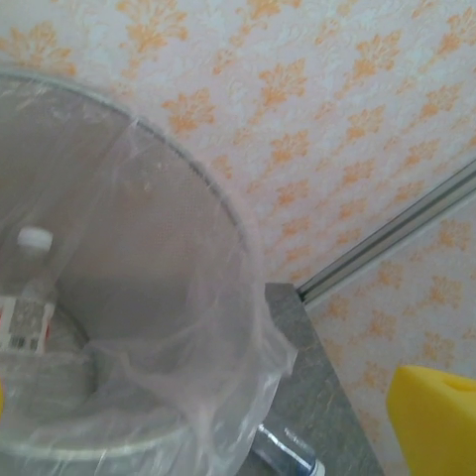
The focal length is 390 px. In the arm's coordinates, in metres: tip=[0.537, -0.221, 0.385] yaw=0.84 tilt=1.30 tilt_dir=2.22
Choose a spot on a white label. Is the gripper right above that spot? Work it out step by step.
White label: at (11, 324)
Spot straight below the gripper: (67, 468)
Gap right in the picture ≈ -0.024 m
Gap up in the picture ≈ 0.148 m
Picture right, in the arm's axes = (cos(yaw), sin(yaw)) = (cos(0.84), sin(0.84)) = (0.667, 0.745)
Picture up, in the arm's axes = (-sin(yaw), cos(yaw)) = (-0.745, 0.667)
Move = gap right * picture right + gap up * picture up = -0.024 * (0.667, 0.745) + 0.148 * (-0.745, 0.667) = (-0.126, 0.081) m
Target = tip + move = (0.537, -0.221) + (-0.126, 0.081) = (0.411, -0.140) m
Length of the move = sqrt((-0.126)^2 + 0.081^2) = 0.150 m
Lined up (within 0.02 m)? 0.150 >= 0.02, so no
